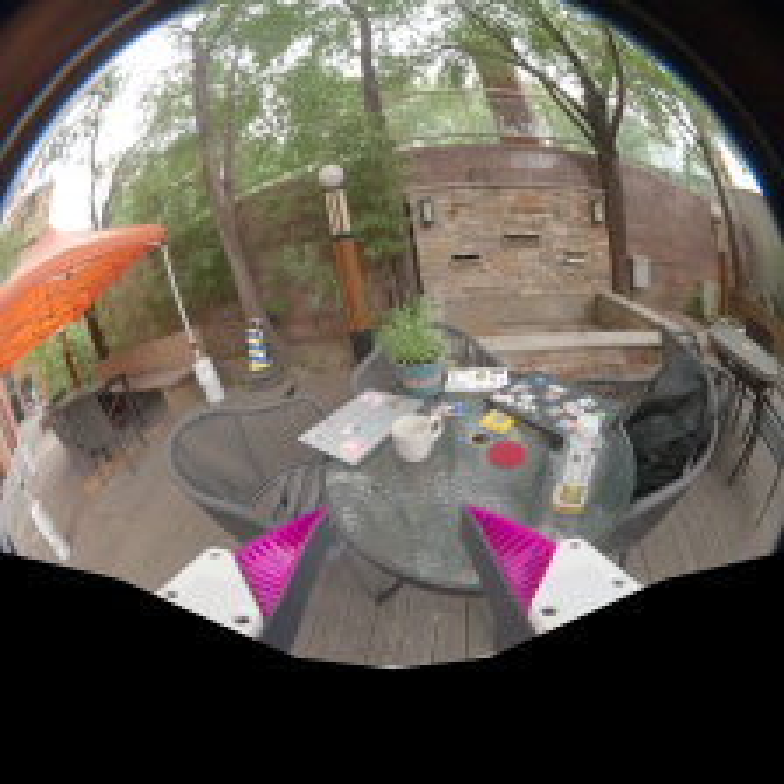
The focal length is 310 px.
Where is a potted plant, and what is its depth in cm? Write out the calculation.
Location: (411, 348)
Edges: (395, 309), (437, 393)
Size in the image = sqrt((437 - 395)^2 + (393 - 309)^2) = 94 px
True size ≈ 29.6 cm
Depth = focal length * true size / size in the image = 310 * 29.6 / 94 = 97.6 cm
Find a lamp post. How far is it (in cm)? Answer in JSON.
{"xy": [344, 250], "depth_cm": 255.7}
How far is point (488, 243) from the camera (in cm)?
305.3
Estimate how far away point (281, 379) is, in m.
3.291
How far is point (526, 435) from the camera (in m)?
0.715
